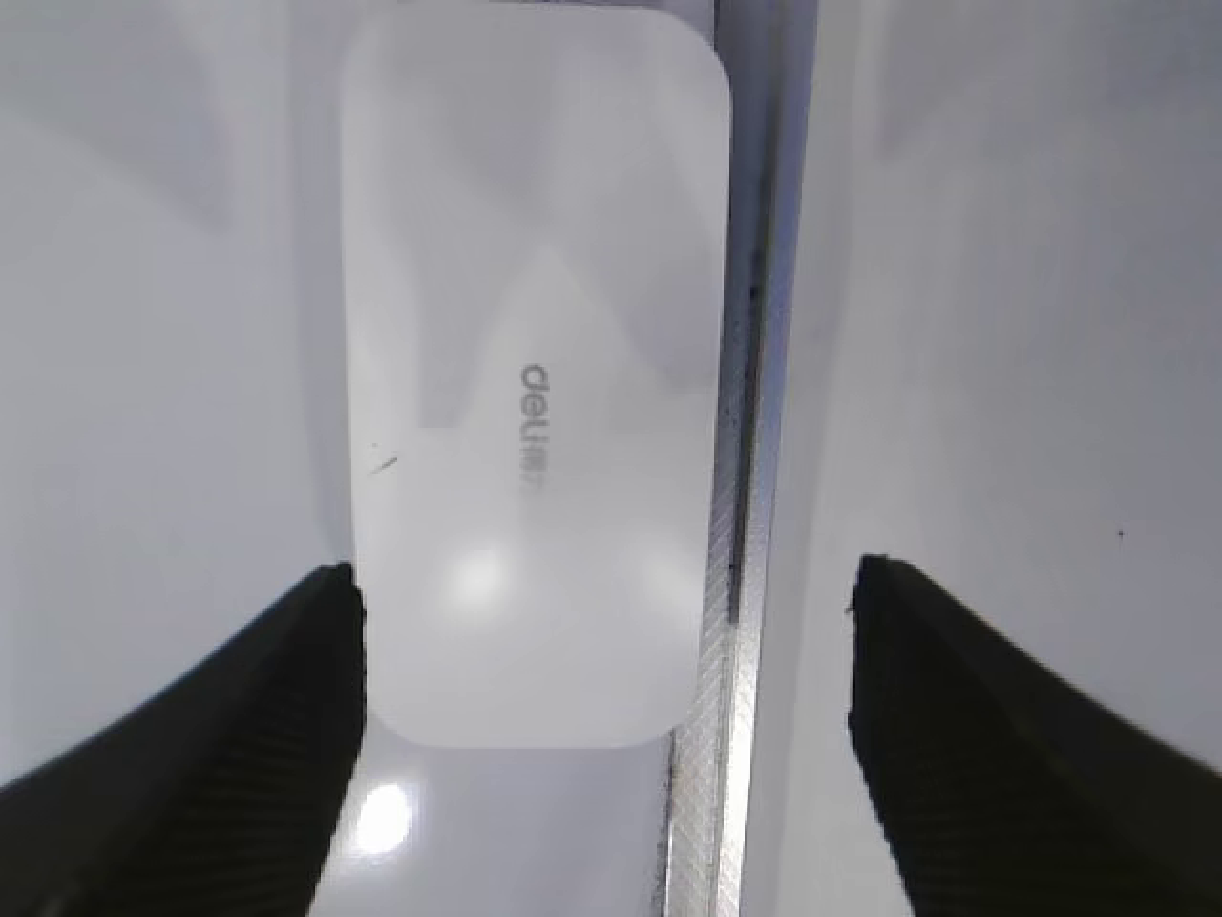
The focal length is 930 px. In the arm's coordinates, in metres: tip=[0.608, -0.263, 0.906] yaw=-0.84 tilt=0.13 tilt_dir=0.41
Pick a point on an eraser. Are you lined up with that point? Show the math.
Eraser: at (535, 383)
Spot straight below the gripper: (588, 468)
Gap right in the image ≈ -0.009 m
Gap up in the image ≈ 0.016 m
Image right, in the arm's axes = (cos(yaw), sin(yaw)) = (cos(-0.84), sin(-0.84)) = (0.667, -0.745)
Image up, in the arm's axes = (-sin(yaw), cos(yaw)) = (0.745, 0.667)
Move = gap right * image right + gap up * image up = -0.009 * (0.667, -0.745) + 0.016 * (0.745, 0.667) = (0.006, 0.017) m
Target = tip + move = (0.608, -0.263) + (0.006, 0.017) = (0.614, -0.246) m
Length of the move = sqrt(0.006^2 + 0.017^2) = 0.018 m
Lined up (within 0.02 m)? 0.018 < 0.02, so yes
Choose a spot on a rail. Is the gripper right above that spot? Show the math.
Rail: at (755, 383)
Spot straight below the gripper: (588, 468)
Gap right in the image ≈ 0.037 m
Gap up in the image ≈ 0.008 m
Image right, in the arm's axes = (cos(yaw), sin(yaw)) = (cos(-0.84), sin(-0.84)) = (0.667, -0.745)
Image up, in the arm's axes = (-sin(yaw), cos(yaw)) = (0.745, 0.667)
Move = gap right * image right + gap up * image up = 0.037 * (0.667, -0.745) + 0.008 * (0.745, 0.667) = (0.031, -0.022) m
Target = tip + move = (0.608, -0.263) + (0.031, -0.022) = (0.639, -0.285) m
Length of the move = sqrt(0.031^2 + (-0.022)^2) = 0.038 m
Lined up (within 0.02 m)? 0.038 >= 0.02, so no
